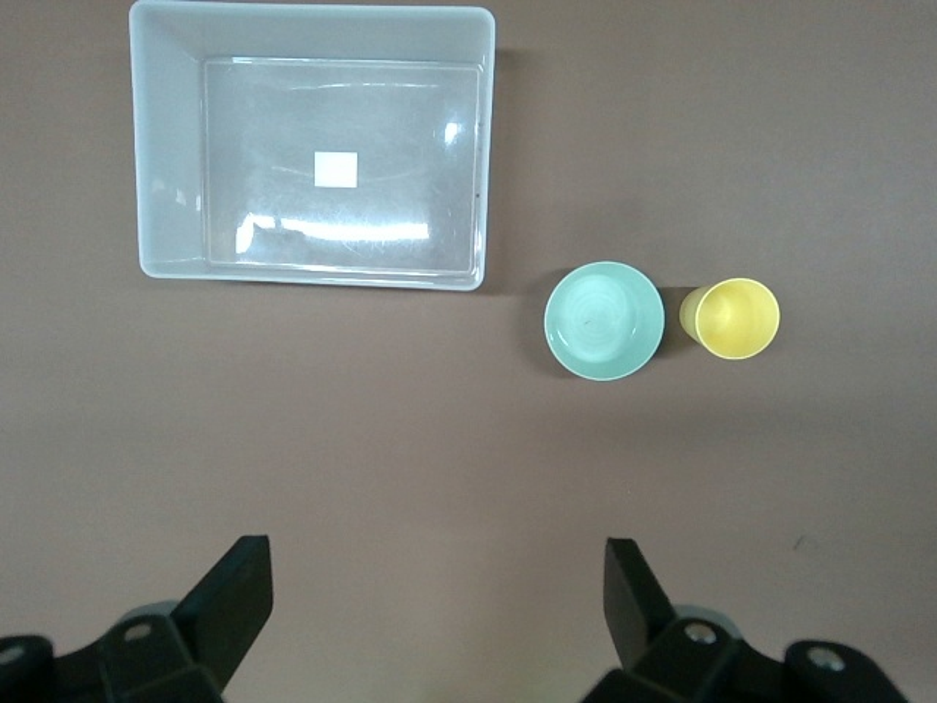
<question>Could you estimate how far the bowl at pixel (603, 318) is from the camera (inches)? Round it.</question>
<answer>24</answer>
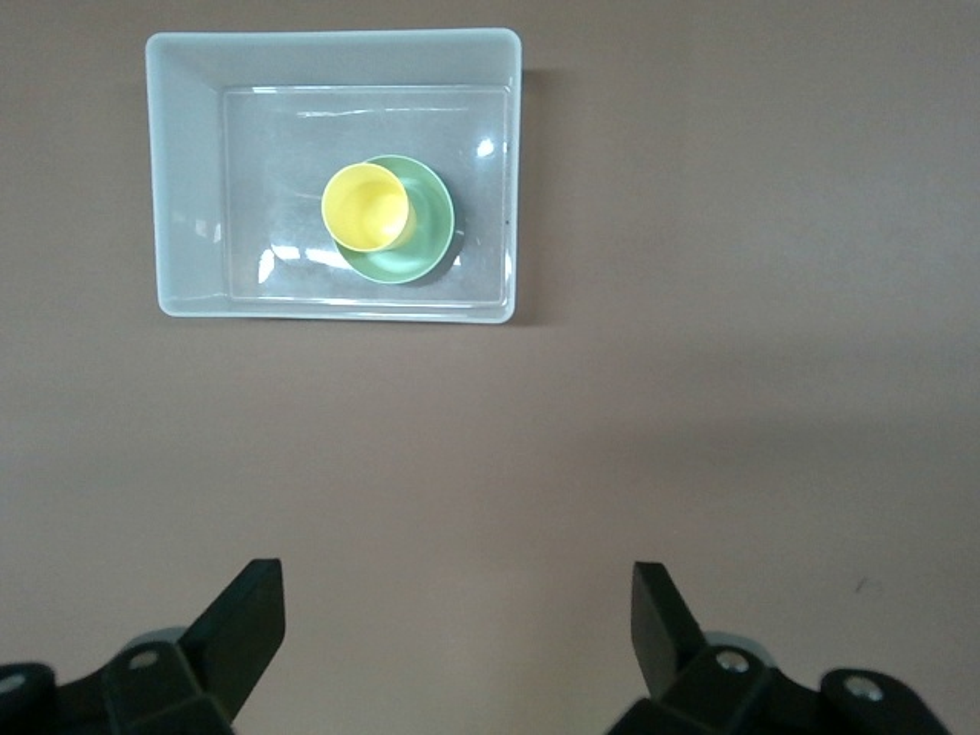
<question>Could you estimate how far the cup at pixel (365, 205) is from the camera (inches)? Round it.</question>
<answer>21</answer>
